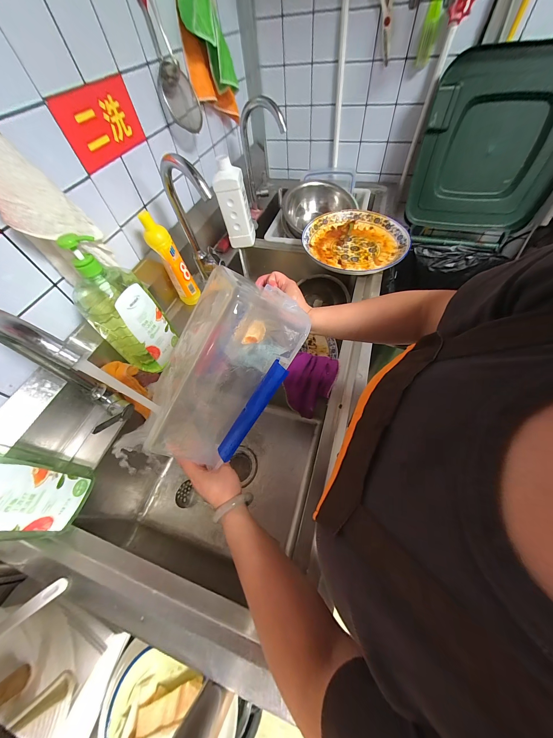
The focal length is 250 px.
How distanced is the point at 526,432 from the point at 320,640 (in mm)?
269

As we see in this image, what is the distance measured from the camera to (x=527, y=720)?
10.3 cm

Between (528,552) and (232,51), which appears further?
(232,51)

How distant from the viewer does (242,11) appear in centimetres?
82.8

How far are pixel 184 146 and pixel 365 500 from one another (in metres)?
0.952

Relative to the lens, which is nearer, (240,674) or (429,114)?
(240,674)

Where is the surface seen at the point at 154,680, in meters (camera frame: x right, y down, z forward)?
(-0.227, 0.580, 0.459)

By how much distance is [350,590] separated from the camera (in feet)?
0.603

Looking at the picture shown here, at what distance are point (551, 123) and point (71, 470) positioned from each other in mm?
1512

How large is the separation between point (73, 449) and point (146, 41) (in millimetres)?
921

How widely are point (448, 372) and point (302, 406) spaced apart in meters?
0.403

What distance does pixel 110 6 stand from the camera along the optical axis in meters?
0.490

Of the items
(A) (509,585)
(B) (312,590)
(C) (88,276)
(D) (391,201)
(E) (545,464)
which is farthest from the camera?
(D) (391,201)

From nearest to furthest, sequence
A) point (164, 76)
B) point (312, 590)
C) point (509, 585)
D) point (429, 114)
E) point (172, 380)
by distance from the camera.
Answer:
point (509, 585) < point (312, 590) < point (172, 380) < point (164, 76) < point (429, 114)

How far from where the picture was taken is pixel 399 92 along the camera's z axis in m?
0.774

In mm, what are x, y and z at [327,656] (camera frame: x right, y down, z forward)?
(48, 271, 232)

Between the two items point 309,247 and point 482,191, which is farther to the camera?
point 482,191

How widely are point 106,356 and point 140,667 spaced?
0.616 m

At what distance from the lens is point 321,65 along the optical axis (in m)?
0.850

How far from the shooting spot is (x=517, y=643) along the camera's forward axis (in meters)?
0.114

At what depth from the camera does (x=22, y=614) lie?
361 millimetres

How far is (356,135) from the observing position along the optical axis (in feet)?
3.113

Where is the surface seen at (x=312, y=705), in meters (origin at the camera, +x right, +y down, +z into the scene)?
(0.030, 0.281, 0.206)
